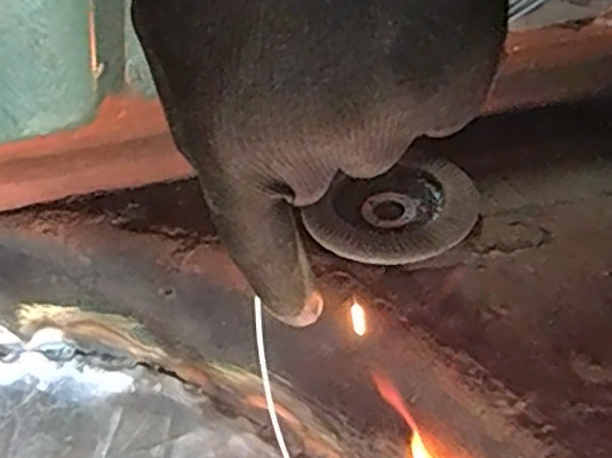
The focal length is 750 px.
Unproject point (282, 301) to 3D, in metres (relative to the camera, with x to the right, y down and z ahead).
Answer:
(-0.008, 0.024, 0.247)

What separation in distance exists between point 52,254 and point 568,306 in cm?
26.8

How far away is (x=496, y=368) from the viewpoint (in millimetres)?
314

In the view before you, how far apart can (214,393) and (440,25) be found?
294 millimetres

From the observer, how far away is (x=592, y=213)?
1.259 ft

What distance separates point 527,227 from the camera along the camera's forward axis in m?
0.377

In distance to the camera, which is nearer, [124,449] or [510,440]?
[510,440]

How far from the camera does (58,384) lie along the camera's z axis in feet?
1.479

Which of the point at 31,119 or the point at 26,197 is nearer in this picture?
the point at 31,119

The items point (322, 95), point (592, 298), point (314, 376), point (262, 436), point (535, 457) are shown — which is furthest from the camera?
point (262, 436)

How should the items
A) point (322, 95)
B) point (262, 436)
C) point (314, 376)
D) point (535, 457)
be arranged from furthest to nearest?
point (262, 436)
point (314, 376)
point (535, 457)
point (322, 95)

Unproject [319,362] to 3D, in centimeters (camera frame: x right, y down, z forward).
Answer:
(0.6, 6.6, 36.7)

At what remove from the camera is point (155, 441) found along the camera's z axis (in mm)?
430

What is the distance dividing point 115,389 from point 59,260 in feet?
0.293

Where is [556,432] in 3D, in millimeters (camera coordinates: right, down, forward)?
(96, 78, 289)

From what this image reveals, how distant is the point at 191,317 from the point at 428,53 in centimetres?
25.5

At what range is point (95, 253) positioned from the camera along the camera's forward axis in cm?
40.4

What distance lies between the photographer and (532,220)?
380 millimetres

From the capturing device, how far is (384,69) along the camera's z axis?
7.34 inches

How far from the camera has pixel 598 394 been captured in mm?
301

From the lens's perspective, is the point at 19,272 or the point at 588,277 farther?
the point at 19,272

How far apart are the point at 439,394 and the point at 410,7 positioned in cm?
18.3

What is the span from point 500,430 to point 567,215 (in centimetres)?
13.3
